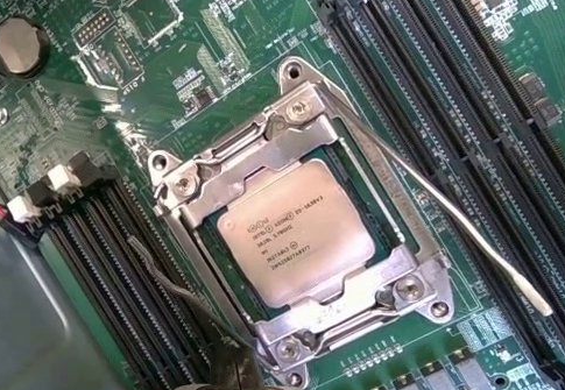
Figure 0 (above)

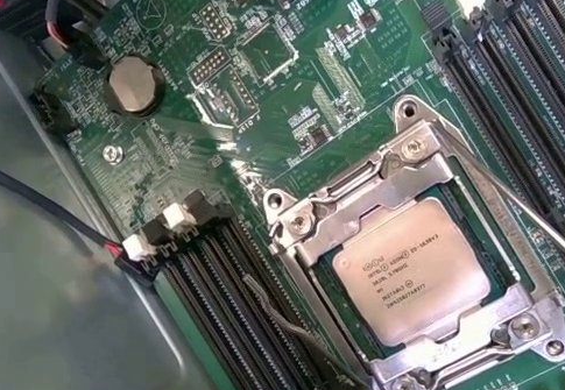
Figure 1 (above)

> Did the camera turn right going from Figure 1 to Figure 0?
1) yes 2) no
1)
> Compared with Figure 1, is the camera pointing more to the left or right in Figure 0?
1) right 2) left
1)
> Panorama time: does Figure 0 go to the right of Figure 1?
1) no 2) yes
2)
